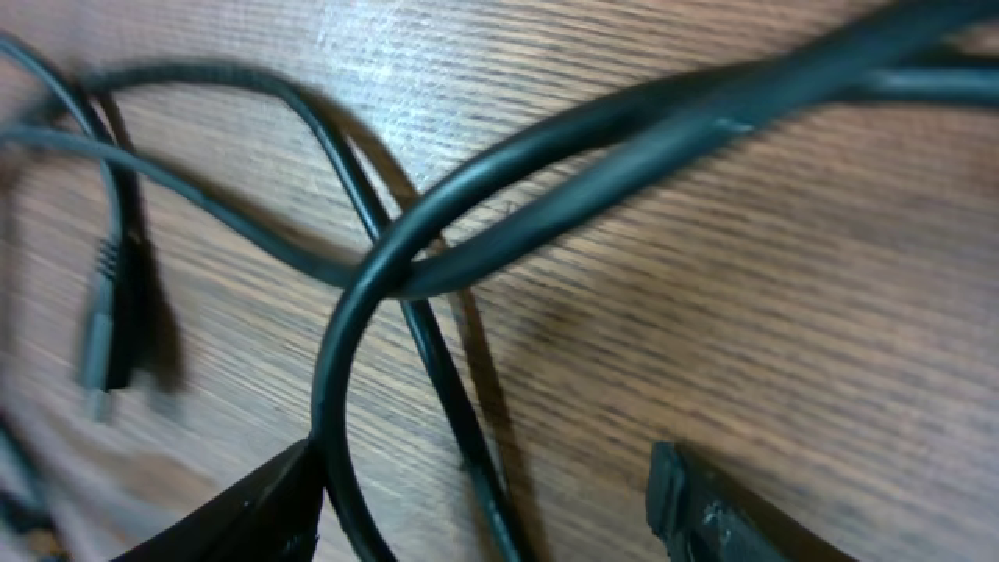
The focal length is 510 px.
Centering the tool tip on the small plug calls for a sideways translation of 10.7cm left.
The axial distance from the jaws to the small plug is 4.9cm.
